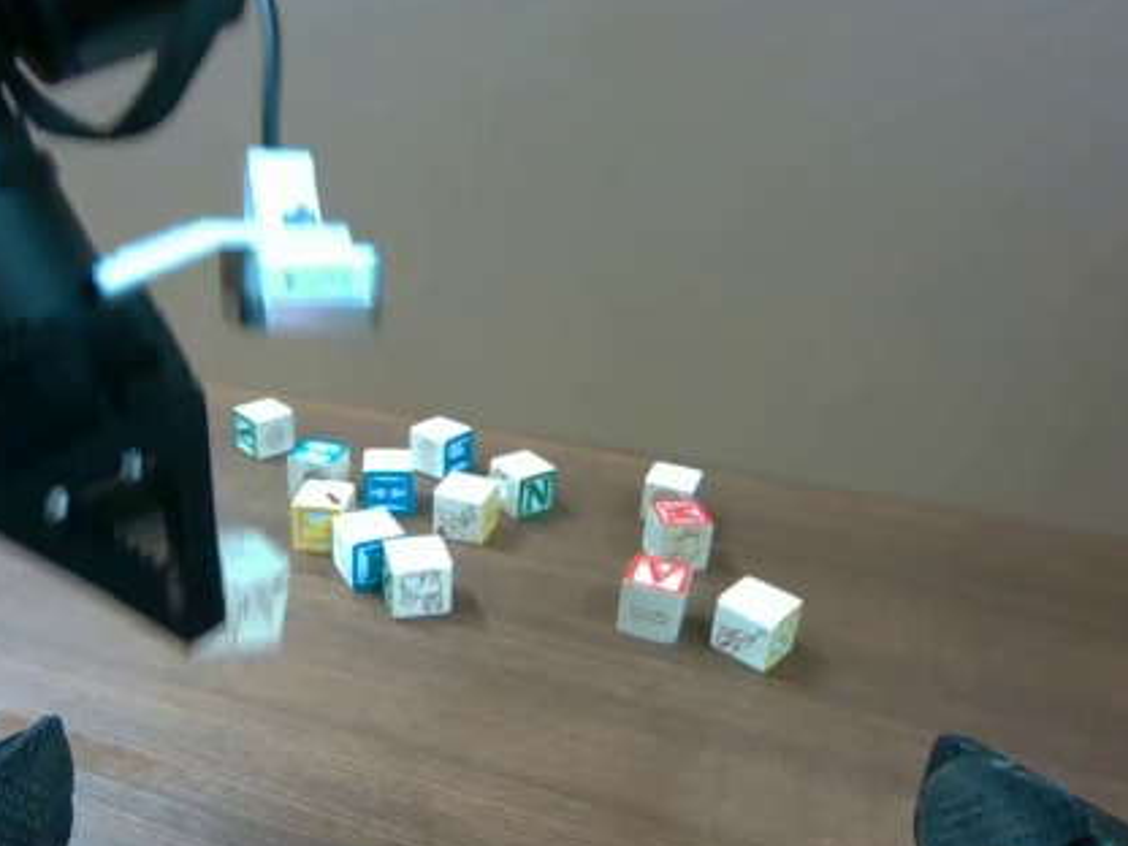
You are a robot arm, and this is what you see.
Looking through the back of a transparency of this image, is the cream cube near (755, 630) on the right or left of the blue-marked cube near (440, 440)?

Left

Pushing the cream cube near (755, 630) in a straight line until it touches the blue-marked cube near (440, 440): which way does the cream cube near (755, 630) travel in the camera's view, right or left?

Left

